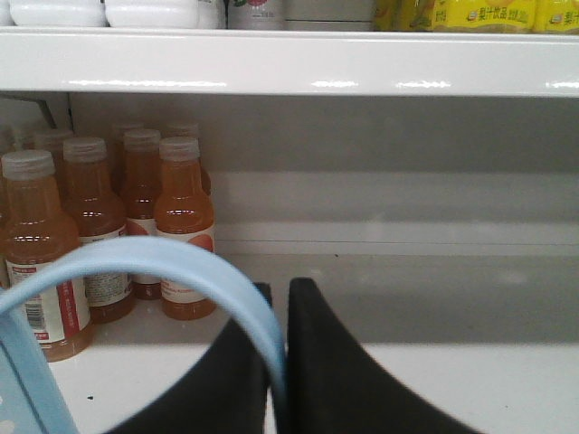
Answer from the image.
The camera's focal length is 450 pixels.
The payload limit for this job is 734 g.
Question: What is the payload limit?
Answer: 734 g

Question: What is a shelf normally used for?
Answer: Storing or displaying items

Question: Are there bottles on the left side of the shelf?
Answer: Yes, several bottles stand on the left.

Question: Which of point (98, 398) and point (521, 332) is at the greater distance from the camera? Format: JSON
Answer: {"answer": "point (521, 332)"}

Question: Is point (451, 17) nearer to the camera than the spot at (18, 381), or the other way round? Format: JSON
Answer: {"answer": "spot at (18, 381)"}

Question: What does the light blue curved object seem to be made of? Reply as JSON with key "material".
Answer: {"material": "plastic"}

